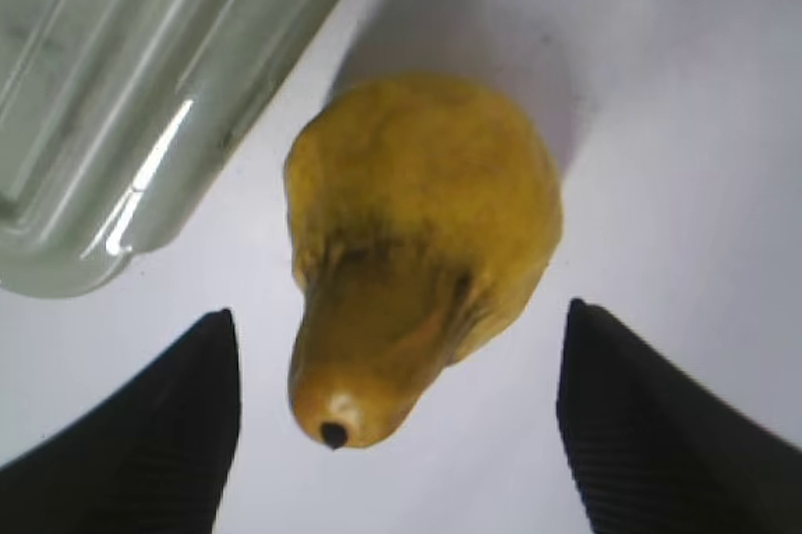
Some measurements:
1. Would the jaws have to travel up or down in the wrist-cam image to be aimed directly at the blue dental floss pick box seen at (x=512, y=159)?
not found
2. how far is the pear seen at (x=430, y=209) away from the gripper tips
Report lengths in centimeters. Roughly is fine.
approximately 3 centimetres
